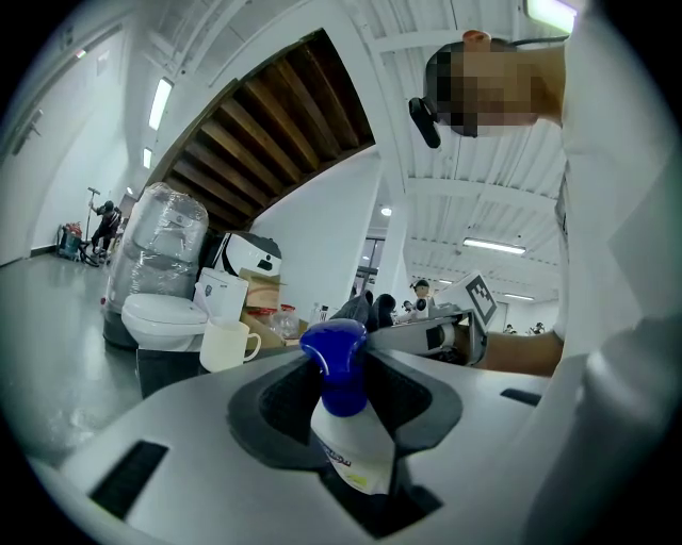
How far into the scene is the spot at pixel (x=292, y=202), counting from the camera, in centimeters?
189.8
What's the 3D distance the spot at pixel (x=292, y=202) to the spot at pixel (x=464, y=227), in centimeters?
299.3
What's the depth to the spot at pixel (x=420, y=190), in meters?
1.900
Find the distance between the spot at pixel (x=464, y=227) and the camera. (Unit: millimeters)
2544
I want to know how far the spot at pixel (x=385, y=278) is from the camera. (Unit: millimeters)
2060
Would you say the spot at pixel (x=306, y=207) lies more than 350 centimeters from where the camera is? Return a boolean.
false
